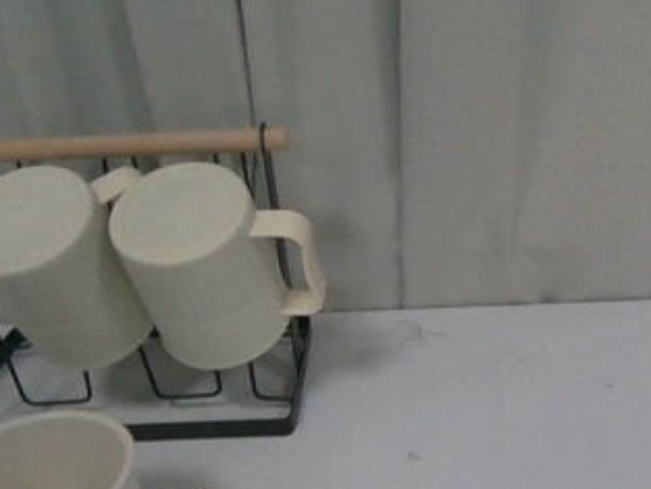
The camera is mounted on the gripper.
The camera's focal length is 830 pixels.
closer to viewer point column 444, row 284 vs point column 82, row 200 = point column 82, row 200
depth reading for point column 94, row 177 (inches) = 21
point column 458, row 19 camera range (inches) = 20
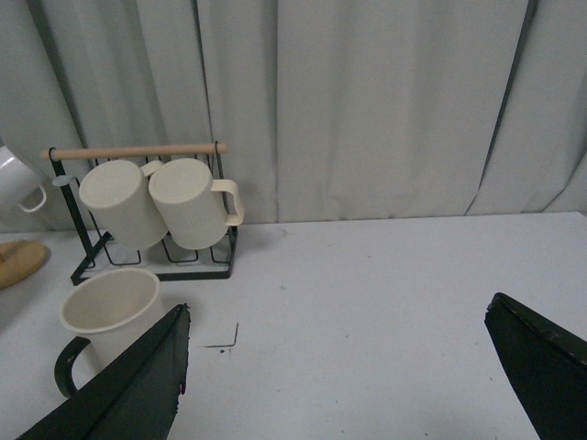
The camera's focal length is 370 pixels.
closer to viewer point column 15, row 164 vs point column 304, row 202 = point column 15, row 164
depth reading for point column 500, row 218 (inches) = 25
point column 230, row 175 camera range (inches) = 23
